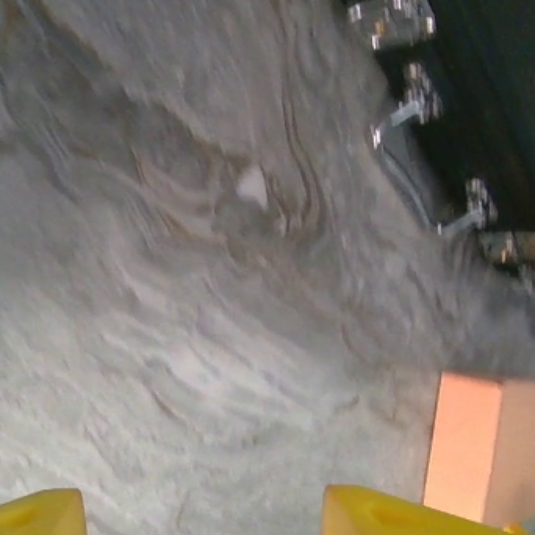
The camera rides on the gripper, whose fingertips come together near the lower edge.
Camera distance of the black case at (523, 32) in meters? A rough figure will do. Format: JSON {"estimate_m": 0.33}
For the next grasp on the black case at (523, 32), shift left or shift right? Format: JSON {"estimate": "right"}
